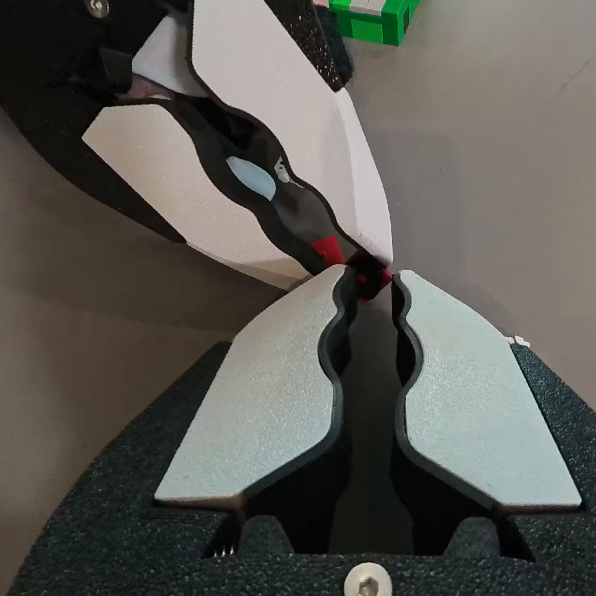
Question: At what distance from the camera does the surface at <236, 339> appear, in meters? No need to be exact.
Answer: approximately 0.10 m

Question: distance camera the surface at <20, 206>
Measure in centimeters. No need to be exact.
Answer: approximately 22 cm

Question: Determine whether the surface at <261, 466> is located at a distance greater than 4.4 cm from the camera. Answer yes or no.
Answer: yes

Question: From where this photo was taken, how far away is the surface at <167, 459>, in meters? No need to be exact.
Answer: approximately 0.07 m

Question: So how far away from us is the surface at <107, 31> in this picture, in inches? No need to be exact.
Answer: approximately 5 in

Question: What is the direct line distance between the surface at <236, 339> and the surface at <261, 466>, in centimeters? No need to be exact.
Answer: approximately 4 cm

